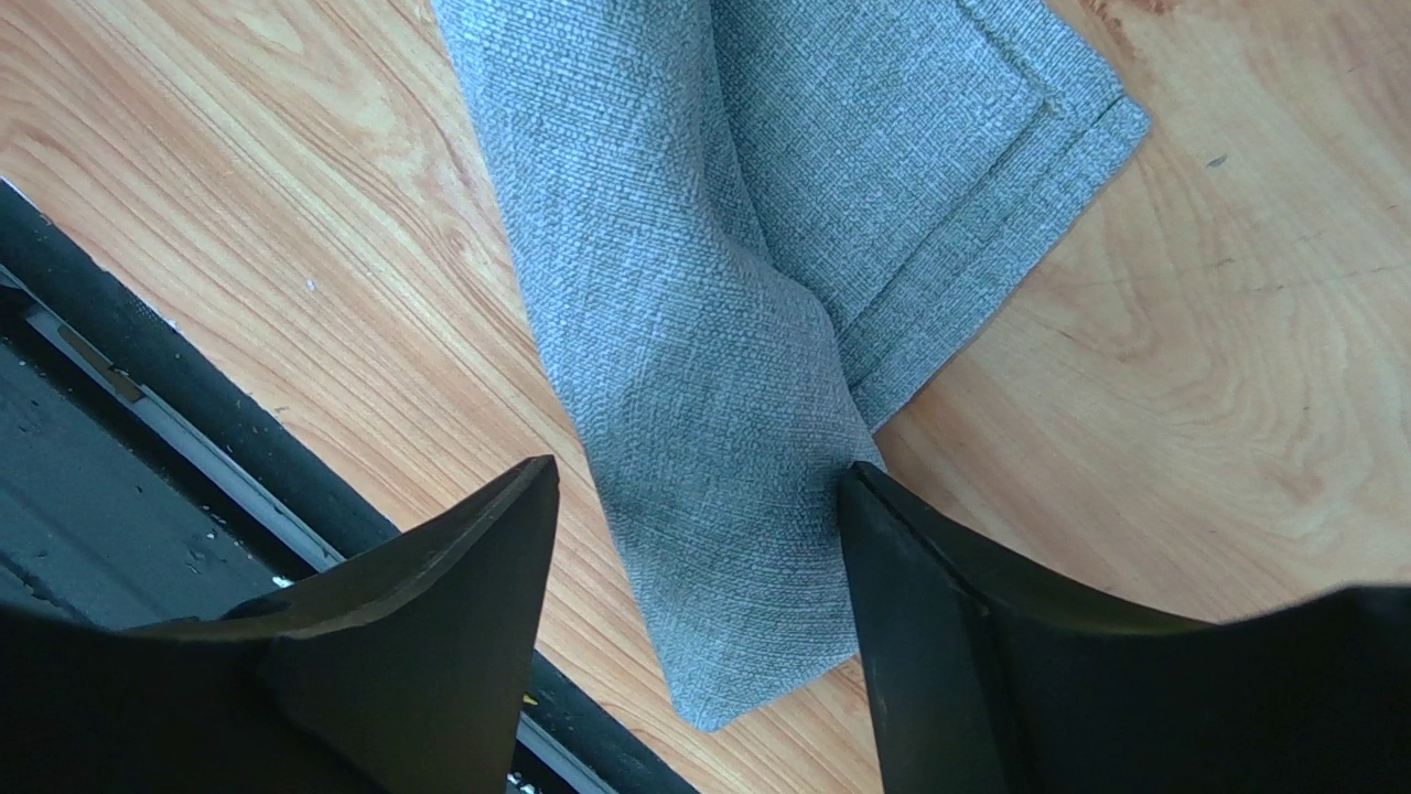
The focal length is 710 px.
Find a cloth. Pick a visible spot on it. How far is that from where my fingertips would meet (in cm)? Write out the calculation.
Where the fingertips would meet: pixel (693, 476), depth ≈ 14.9 cm
Cloth: pixel (796, 172), depth ≈ 15.0 cm
Ahead = object depth − fingertip depth = 15.0 − 14.9 = 0.1 cm
Right of the fingertips ≈ 2.2 cm
Down from the fingertips ≈ -6.4 cm
Distance = √(ahead² + right² + down²) = √(0.1² + 2.2² + (-6.4)²) = 6.8 cm
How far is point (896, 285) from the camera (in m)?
0.154
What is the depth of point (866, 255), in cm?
15.3
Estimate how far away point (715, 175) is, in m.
0.139
